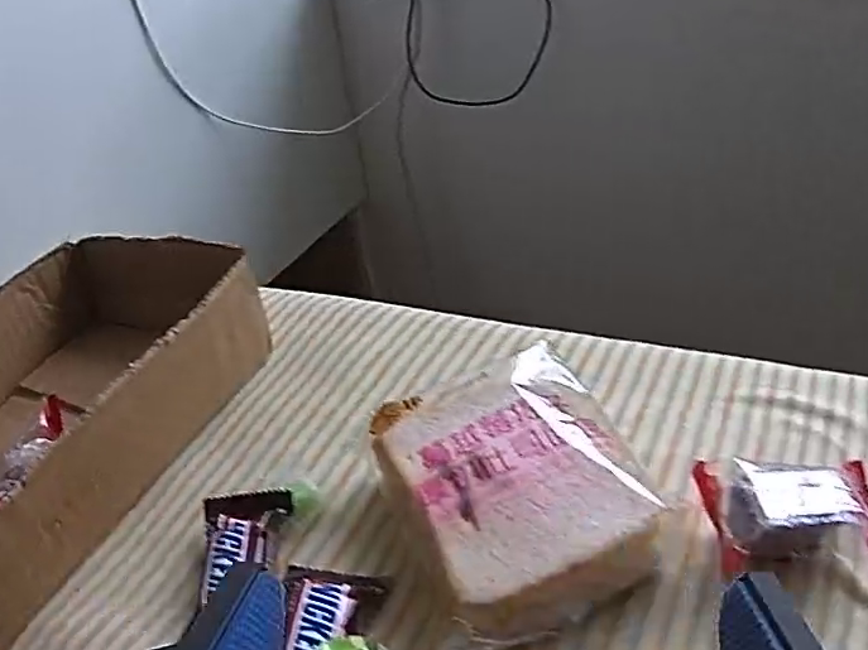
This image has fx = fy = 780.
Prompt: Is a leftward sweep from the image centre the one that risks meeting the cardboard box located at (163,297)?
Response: yes

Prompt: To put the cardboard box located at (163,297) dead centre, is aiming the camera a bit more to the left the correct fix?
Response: yes

